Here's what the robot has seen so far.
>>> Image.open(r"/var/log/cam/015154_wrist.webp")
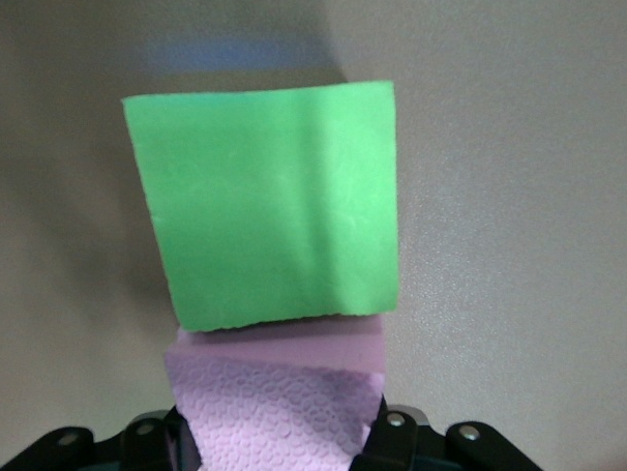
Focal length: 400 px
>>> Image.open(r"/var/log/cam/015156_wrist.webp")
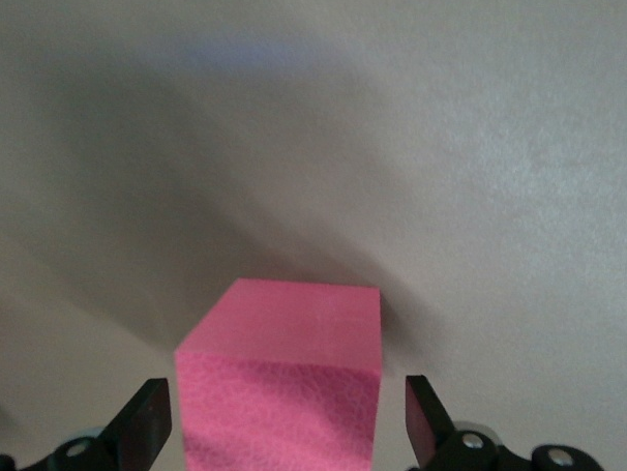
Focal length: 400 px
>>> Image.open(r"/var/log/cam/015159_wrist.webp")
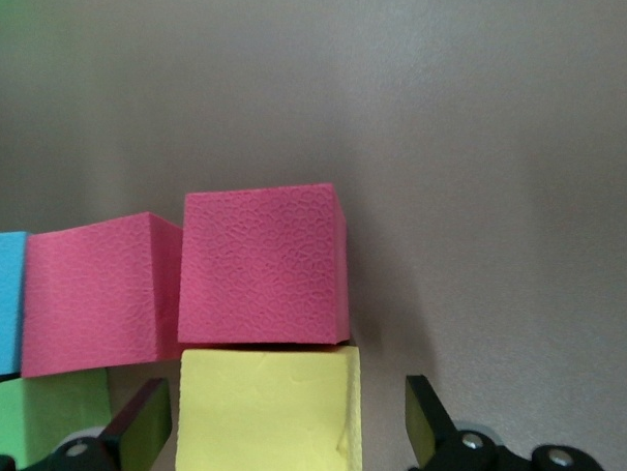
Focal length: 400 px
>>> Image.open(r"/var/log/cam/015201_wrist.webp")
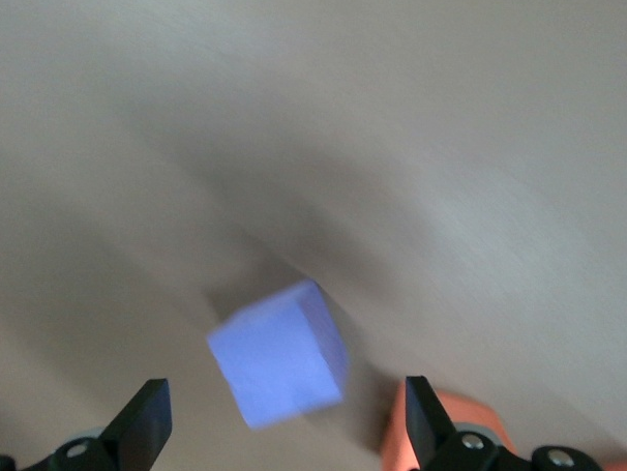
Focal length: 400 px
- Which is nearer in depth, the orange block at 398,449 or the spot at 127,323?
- The nearer one is the orange block at 398,449.
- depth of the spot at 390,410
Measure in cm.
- 27.3 centimetres, roughly.
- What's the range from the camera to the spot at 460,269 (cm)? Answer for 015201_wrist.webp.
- It's 25.7 centimetres away.
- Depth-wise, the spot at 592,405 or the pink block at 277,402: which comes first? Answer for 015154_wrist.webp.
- The pink block at 277,402 is nearer.
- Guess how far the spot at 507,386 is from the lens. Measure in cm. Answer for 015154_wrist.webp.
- 18.7 centimetres, roughly.
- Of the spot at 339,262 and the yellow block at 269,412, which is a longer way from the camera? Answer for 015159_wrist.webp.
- The spot at 339,262 is the more distant one.
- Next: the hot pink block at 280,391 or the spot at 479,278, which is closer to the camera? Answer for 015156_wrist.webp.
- The hot pink block at 280,391 is in front.
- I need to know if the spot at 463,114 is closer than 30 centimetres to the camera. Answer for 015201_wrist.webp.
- Yes.
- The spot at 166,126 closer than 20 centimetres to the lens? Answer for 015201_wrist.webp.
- No.
